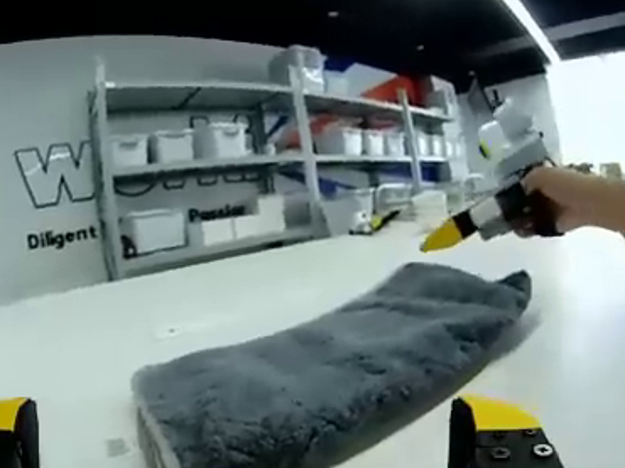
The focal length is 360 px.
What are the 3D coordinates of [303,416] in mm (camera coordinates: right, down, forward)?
(-2, 101, 181)

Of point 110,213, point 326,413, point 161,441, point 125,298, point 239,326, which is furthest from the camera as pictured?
point 110,213

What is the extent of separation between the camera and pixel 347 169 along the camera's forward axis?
3.92 meters

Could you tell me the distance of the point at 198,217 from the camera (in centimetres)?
280.8

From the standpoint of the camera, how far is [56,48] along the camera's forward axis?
79.06 inches

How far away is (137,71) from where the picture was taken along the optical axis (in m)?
2.48

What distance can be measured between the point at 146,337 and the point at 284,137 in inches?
121.04

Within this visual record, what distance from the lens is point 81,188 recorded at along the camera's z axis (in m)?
2.20

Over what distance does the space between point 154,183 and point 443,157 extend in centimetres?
335.7

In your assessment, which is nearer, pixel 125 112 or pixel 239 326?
pixel 239 326

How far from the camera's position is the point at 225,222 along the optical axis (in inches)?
92.72

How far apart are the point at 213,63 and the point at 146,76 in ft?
2.22

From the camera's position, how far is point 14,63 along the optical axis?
5.816ft

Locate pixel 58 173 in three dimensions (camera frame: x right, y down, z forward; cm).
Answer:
(-180.3, -46.6, 207.9)

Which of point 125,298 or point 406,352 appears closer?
point 406,352

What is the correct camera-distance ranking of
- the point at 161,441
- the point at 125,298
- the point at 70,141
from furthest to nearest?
1. the point at 70,141
2. the point at 125,298
3. the point at 161,441

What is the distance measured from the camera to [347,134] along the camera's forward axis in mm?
3113

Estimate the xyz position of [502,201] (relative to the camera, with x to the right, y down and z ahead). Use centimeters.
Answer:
(20.9, -3.5, 35.0)

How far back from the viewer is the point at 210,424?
0.553 feet

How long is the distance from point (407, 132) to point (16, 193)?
362.0 centimetres

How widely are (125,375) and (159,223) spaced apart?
6.933 feet

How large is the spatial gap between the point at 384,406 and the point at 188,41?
337.4 centimetres

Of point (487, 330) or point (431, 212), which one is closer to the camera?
point (487, 330)
